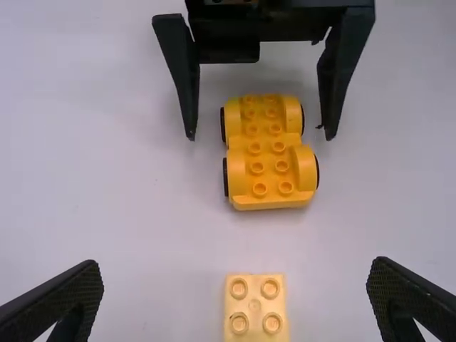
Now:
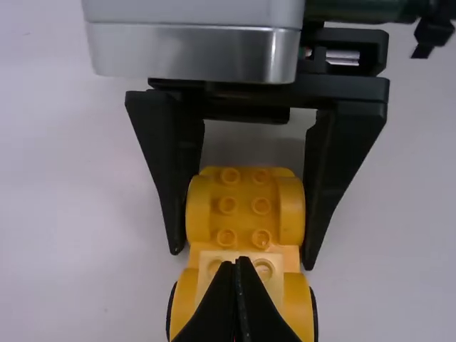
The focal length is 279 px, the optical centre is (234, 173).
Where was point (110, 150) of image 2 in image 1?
[158, 94]
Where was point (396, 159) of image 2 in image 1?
[365, 105]
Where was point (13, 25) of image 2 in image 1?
[85, 15]
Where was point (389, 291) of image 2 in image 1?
[352, 181]
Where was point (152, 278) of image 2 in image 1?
[187, 168]
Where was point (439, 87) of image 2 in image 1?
[402, 63]
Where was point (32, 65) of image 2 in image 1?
[100, 41]
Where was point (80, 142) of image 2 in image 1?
[136, 89]
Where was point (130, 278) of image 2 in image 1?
[171, 168]
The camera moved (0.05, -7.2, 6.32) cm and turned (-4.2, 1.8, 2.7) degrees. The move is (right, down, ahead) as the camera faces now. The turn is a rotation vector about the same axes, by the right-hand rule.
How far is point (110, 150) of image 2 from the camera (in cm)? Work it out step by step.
In image 1: (158, 94)
Lens distortion: small
Corrected for the turn = (158, 94) rotated by (4.2, -1.8, -2.7) degrees = (142, 75)
Parallax in y = 75 - 150 = -75 px
Pixels from centre = 75 - 173 = -98 px
Depth = (focal length · move down - pixels from centre · move ahead) / parallax = (279 · (-7.2) - (-98) · 6.32) / (-75) = (-2008.8 - (-619.36)) / (-75) = -1389.44 / (-75) = 18.5 cm
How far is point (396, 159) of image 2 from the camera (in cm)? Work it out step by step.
In image 1: (365, 105)
Lens distortion: small
Corrected for the turn = (365, 105) rotated by (4.2, -1.8, -2.7) degrees = (353, 78)
Parallax in y = 78 - 159 = -81 px
Pixels from centre = 78 - 173 = -95 px
Depth = (focal length · move down - pixels from centre · move ahead) / parallax = (279 · (-7.2) - (-95) · 6.32) / (-81) = (-2008.8 - (-600.4)) / (-81) = -1408.4 / (-81) = 17.4 cm
